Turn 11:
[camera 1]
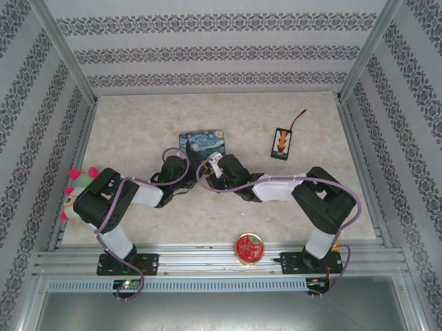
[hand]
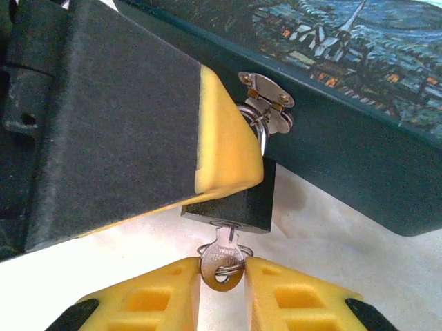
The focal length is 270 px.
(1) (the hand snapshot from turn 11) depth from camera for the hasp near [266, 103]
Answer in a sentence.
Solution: The range from the camera to the hasp near [266, 103] is 107 mm.
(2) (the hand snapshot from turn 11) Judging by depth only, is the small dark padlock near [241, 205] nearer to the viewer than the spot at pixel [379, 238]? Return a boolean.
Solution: True
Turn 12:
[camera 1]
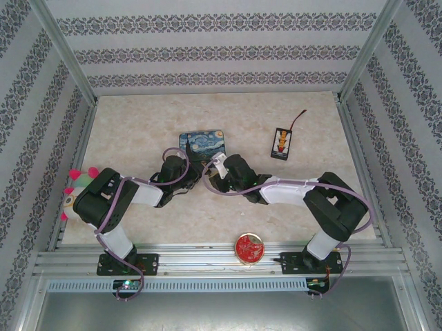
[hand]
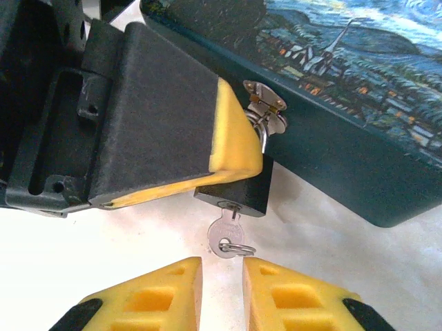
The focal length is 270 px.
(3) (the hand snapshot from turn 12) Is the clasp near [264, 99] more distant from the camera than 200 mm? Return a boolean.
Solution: False
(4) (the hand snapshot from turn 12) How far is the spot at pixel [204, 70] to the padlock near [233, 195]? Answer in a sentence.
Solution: The vector from the spot at pixel [204, 70] to the padlock near [233, 195] has a length of 51 mm.
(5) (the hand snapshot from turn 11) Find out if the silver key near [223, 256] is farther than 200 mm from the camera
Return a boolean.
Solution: False
